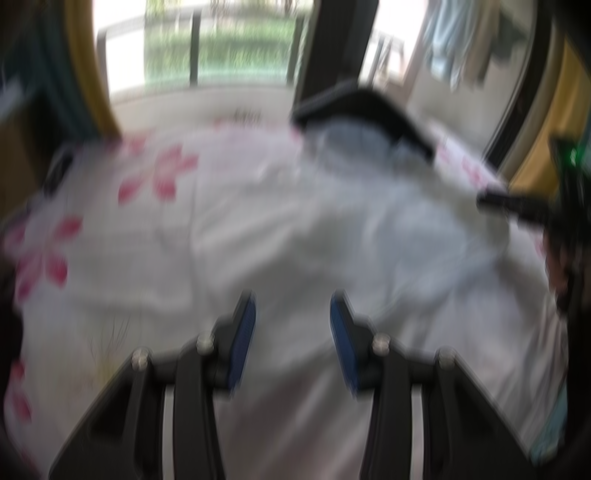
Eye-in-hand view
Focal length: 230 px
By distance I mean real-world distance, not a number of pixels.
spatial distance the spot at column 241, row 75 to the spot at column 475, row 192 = 172.4 cm
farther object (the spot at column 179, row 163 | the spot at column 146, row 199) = The spot at column 179, row 163
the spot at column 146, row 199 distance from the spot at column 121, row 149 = 14.6 cm
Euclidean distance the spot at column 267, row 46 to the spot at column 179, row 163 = 164.8 cm
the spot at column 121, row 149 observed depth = 24.2 cm
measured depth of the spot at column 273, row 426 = 10.0 cm
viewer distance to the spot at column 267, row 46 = 120.5 cm
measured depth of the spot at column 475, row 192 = 30.1 cm
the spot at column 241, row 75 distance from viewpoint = 135.6 cm
